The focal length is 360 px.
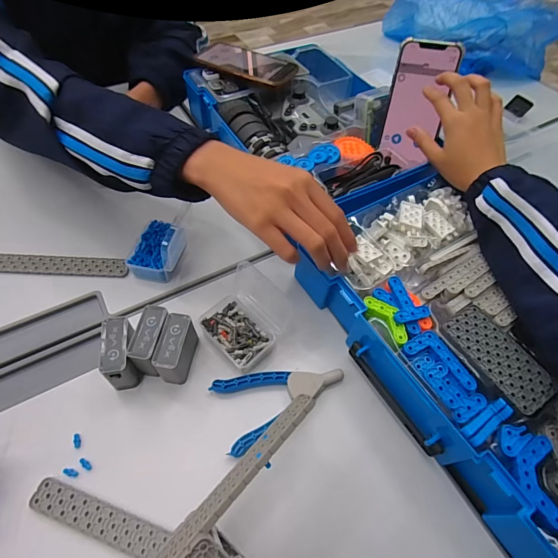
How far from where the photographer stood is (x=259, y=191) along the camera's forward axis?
30.8 cm

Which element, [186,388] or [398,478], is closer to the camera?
[398,478]

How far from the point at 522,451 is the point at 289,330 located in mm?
231

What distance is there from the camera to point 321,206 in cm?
31.9

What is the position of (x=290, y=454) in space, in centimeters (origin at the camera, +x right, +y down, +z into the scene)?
(1.1, 16.4, 33.1)

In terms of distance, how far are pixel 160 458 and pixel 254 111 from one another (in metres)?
0.469

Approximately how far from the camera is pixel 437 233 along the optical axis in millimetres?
422

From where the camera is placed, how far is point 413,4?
74.4cm

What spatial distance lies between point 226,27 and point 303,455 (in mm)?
2497

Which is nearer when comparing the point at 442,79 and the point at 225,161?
the point at 225,161

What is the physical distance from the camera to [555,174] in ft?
1.914

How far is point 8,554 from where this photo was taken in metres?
0.290

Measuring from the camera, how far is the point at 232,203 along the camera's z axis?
31.9cm

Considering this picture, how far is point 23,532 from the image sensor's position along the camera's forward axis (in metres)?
0.292

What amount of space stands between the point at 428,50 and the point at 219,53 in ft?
1.067

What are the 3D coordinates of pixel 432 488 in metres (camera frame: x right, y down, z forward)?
(0.140, 0.191, 0.324)

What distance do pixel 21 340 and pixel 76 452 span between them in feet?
0.495

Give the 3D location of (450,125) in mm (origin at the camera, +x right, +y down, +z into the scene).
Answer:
(207, -185, 428)

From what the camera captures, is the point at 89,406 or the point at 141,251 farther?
the point at 141,251

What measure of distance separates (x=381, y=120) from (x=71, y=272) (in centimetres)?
46.7

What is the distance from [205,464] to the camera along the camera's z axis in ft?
1.076
